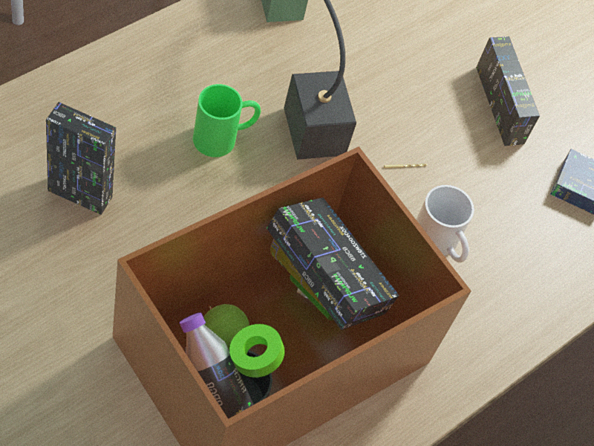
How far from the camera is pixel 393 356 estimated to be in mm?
1609

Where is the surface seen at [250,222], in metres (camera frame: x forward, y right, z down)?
(1.642, -0.063, -0.001)

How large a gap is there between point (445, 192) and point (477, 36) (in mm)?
406

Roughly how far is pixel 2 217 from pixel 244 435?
53.6 cm

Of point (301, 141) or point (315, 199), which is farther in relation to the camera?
point (301, 141)

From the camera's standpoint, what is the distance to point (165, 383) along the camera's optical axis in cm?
156.6

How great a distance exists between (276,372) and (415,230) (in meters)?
0.291

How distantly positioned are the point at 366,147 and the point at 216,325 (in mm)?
450

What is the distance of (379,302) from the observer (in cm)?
157.6

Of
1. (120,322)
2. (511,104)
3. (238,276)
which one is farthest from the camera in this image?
(511,104)

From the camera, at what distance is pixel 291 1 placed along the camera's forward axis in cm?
201.9

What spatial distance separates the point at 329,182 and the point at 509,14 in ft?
2.153

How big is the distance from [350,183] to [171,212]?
0.289m

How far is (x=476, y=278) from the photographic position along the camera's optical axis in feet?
6.061

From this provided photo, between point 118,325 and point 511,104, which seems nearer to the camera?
point 118,325

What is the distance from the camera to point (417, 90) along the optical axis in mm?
2027

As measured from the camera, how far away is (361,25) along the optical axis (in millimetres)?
2084

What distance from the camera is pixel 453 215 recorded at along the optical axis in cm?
187.5

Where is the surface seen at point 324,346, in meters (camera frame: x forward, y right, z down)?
(1.740, 0.040, 0.179)

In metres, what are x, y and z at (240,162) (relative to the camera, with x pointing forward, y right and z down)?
(1.891, -0.089, -0.095)

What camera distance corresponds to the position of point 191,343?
1.520 metres

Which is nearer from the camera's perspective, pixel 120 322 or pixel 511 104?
pixel 120 322

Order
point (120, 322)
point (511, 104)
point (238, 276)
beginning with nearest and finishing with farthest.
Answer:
1. point (120, 322)
2. point (238, 276)
3. point (511, 104)
